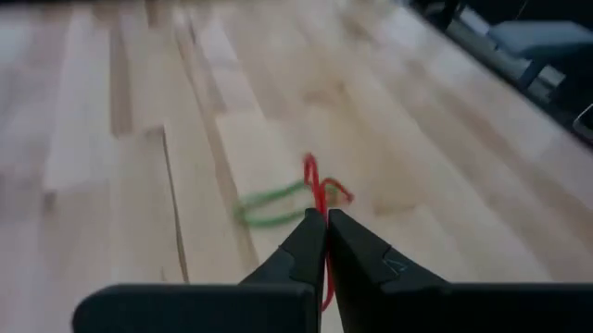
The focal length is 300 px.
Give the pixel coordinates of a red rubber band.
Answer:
[315,180]

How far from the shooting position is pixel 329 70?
1.083ft

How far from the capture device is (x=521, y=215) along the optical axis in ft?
0.738

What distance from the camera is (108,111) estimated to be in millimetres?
268

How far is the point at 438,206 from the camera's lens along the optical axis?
0.741 ft

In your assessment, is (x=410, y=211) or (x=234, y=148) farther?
(x=234, y=148)

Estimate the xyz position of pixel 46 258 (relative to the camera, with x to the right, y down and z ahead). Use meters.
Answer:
(-0.156, 0.055, 0.183)

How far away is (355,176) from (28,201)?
23.6 centimetres

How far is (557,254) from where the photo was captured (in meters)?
0.206

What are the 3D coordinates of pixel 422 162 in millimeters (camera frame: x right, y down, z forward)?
(105, -6, 253)

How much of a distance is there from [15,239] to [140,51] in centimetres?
22.6

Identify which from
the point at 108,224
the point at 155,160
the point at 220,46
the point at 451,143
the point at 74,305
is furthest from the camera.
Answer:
the point at 220,46

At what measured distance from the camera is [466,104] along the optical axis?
0.307 metres

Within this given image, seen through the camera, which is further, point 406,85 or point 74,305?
point 406,85

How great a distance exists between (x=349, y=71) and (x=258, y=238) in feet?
0.720

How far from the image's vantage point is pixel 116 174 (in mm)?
226

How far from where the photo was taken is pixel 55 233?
19.3 centimetres

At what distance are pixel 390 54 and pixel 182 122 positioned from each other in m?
0.254
